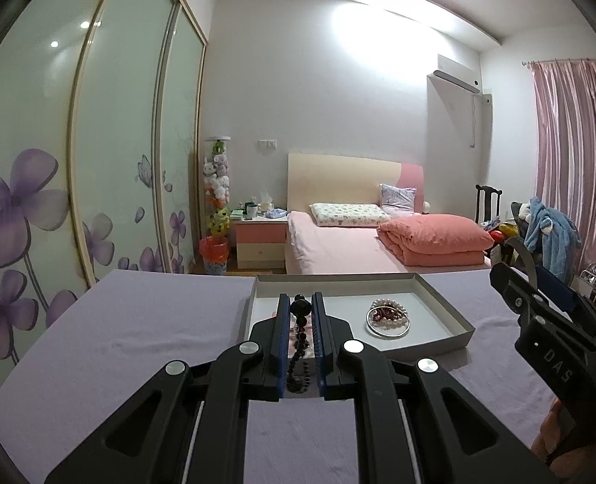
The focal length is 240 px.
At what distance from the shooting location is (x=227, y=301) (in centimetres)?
39.6

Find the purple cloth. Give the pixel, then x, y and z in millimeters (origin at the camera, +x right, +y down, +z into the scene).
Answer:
(117, 338), at (-267, 143, 262)

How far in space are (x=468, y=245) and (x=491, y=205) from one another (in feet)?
5.20

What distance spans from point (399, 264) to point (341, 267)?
35.4 centimetres

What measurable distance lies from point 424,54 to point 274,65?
1.77 meters

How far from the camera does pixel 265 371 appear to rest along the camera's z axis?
0.237 ft

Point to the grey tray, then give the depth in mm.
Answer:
[447, 317], 331 mm

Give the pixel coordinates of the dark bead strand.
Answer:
(298, 340)

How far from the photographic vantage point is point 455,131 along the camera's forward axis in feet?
7.27

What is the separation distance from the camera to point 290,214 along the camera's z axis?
84.61 inches

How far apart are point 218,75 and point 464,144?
288.1 centimetres

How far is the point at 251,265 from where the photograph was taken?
2109 millimetres

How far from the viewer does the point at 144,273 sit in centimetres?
45.9

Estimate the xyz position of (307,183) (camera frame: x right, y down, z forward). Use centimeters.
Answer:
(9.2, -54.2, 219.8)

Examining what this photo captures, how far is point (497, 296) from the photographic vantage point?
403mm

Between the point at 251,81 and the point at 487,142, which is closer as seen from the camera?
the point at 251,81

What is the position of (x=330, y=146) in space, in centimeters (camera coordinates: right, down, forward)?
(31.1, -91.9, 217.4)

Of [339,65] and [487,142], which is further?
[487,142]

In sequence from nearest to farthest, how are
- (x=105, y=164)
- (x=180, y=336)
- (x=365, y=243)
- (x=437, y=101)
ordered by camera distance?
1. (x=180, y=336)
2. (x=105, y=164)
3. (x=365, y=243)
4. (x=437, y=101)

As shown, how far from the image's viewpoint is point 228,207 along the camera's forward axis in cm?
224.2
